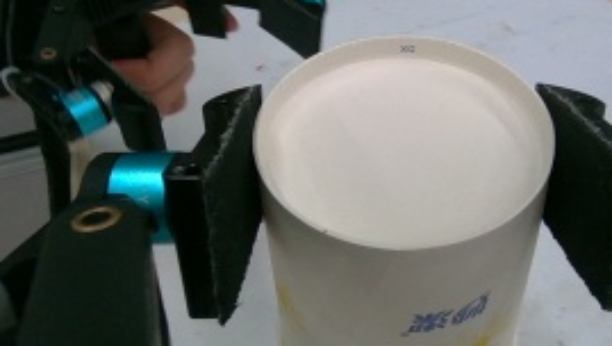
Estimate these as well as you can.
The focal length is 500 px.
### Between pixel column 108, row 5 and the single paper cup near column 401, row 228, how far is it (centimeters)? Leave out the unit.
18.2

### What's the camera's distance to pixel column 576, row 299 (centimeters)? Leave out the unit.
24.6

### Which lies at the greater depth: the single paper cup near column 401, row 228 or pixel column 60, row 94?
pixel column 60, row 94

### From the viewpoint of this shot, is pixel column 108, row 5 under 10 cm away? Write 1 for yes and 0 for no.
0

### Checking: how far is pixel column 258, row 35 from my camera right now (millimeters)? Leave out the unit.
482

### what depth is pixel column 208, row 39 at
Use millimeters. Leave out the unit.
486

